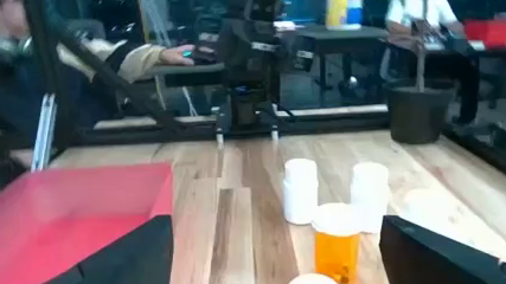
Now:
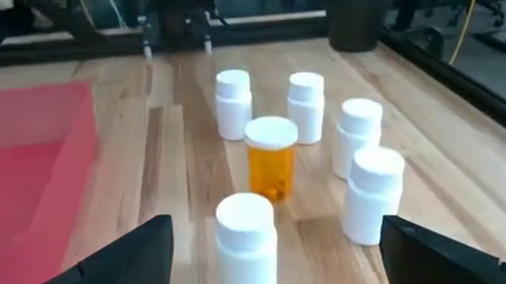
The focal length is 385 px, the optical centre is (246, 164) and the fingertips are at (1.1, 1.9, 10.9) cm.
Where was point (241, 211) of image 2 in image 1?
out of view
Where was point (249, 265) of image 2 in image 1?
out of view
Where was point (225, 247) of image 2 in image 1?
out of view
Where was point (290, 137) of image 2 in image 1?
[355, 225]
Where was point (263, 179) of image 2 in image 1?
[328, 263]
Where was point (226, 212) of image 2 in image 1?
out of view
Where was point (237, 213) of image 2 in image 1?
out of view
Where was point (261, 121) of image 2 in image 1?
[326, 207]
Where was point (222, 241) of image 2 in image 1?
out of view
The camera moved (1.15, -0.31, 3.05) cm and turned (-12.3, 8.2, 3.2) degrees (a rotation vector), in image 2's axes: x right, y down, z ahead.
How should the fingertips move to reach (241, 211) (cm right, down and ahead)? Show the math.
Match in image 1: out of view, so can't triangulate
Depth by eye ≈ 23.5 cm
Right of the camera = (x - centre x) × depth / focal length = (241 - 246) × 23.5 / 385 = -0.3 cm
Down from the camera = (y - centre y) × depth / focal length = (211 - 164) × 23.5 / 385 = 2.9 cm
Offset = (right, down, depth) - fingertips = (-0.3, 2.9, 23.5) - (1.1, 1.9, 10.9) = (-1.4, 1.0, 12.6) cm
Between the fingers? no
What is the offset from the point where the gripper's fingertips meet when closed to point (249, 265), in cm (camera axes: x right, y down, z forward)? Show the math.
Match in image 1: out of view, so can't triangulate
Depth by eye ≈ 23.6 cm
Right of the camera = (x - centre x) × depth / focal length = (249 - 246) × 23.6 / 385 = 0.2 cm
Down from the camera = (y - centre y) × depth / focal length = (265 - 164) × 23.6 / 385 = 6.2 cm
Offset = (right, down, depth) - fingertips = (0.2, 6.2, 23.6) - (1.1, 1.9, 10.9) = (-0.9, 4.3, 12.7) cm
Between the fingers? no
